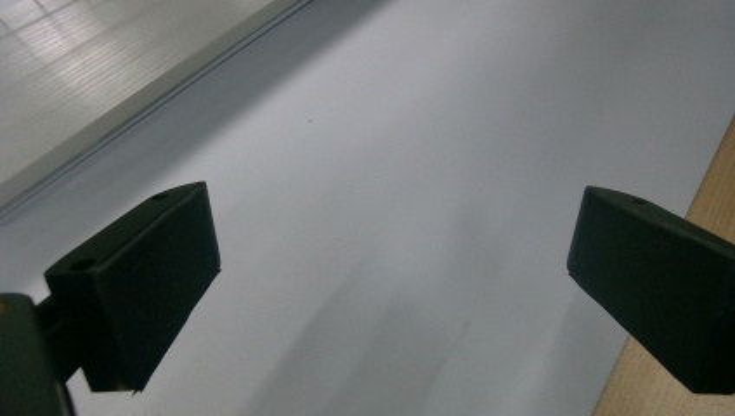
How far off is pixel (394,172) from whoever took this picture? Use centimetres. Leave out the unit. 17.3
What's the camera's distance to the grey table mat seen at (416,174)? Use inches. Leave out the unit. 6.7
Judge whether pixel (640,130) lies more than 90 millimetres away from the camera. Yes.
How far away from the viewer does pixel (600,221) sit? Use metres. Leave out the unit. 0.079
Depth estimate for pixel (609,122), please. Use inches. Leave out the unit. 7.1
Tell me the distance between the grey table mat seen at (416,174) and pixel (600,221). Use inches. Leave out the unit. 3.8
